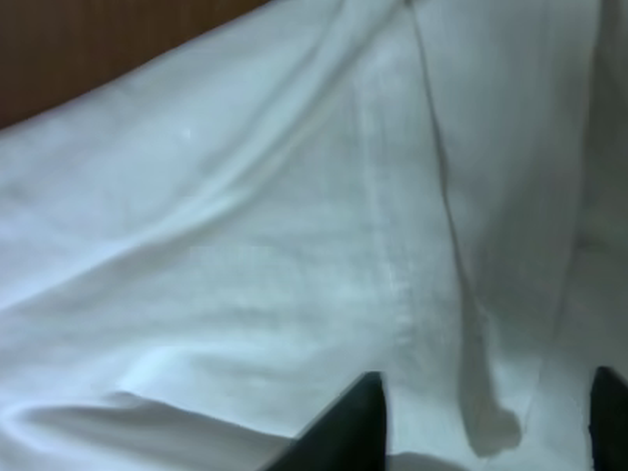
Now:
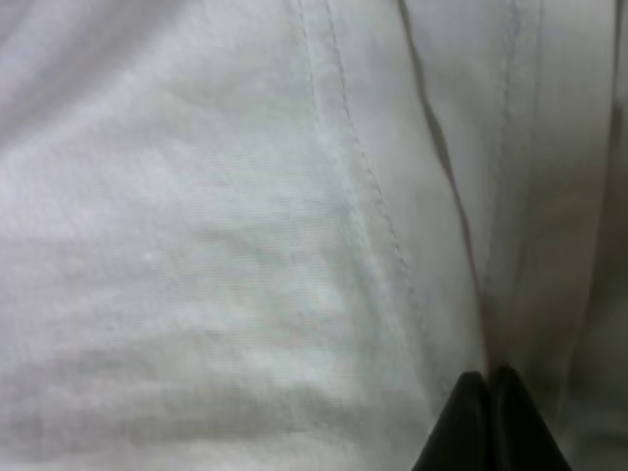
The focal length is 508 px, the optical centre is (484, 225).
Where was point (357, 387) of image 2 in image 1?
out of view
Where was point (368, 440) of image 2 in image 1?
out of view
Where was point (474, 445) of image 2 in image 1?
on the gripper
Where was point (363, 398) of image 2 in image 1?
out of view
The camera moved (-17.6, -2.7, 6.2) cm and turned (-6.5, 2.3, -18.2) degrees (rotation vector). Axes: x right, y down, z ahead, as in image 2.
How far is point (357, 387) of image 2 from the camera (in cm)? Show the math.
Match in image 1: out of view, so can't triangulate
Depth by eye ≈ 10.2 cm
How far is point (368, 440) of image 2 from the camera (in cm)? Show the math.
Match in image 1: out of view, so can't triangulate
Depth by eye ≈ 10.3 cm
